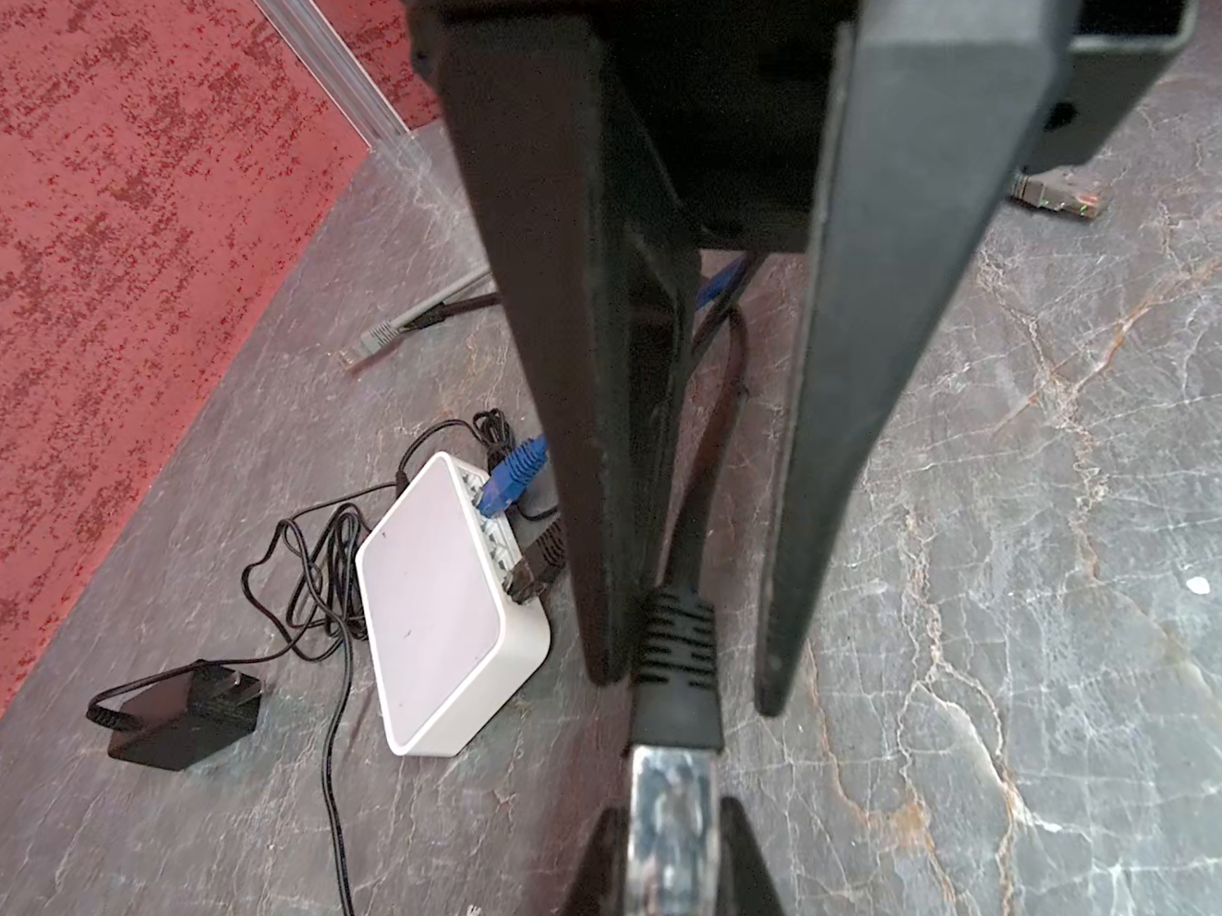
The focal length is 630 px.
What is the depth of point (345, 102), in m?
0.68
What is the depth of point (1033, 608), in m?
0.18
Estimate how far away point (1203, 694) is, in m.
0.16
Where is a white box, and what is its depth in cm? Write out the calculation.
Pixel: (460, 645)
Edges: (429, 460), (476, 732)
Size in pixels = √((476 − 429)² + (732 − 460)²) = 276 px
True size ≈ 11.0 cm
Distance from the camera = focal length × true size ÷ size in pixels = 630 × 11.0 ÷ 276 = 25.1 cm
